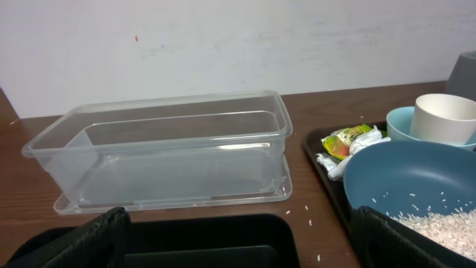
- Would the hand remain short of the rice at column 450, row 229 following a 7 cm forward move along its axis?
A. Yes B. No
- A. Yes
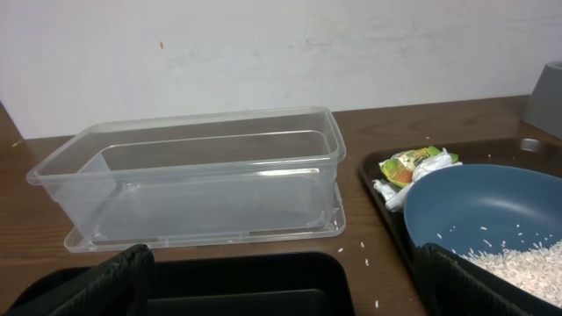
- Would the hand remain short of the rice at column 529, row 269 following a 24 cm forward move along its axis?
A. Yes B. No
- B. No
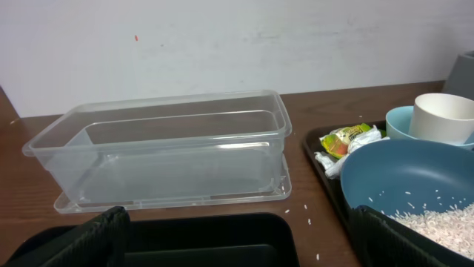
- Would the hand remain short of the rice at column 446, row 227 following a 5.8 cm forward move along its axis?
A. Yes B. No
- A. Yes
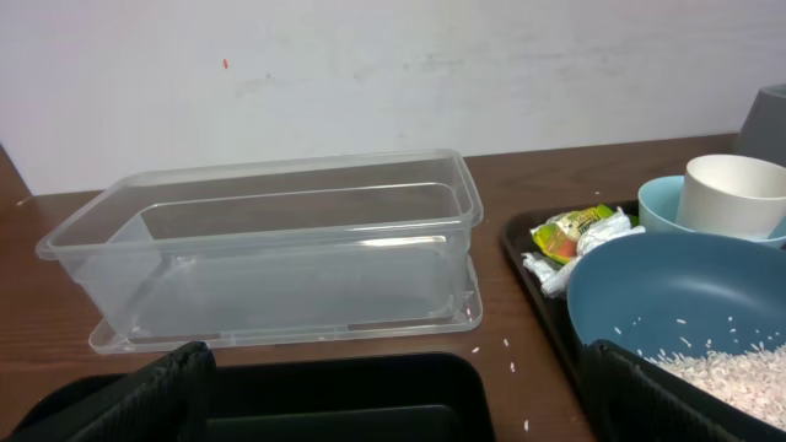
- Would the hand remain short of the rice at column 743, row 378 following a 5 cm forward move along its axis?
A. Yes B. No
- A. Yes
